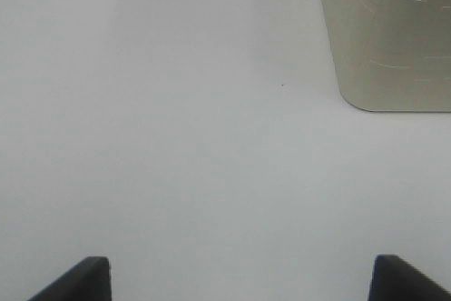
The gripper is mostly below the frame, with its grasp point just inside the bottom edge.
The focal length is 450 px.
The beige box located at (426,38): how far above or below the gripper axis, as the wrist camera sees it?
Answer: 4 centimeters up
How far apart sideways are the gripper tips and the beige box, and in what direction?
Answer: 15 centimeters right
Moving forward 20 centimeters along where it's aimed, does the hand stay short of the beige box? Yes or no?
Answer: yes
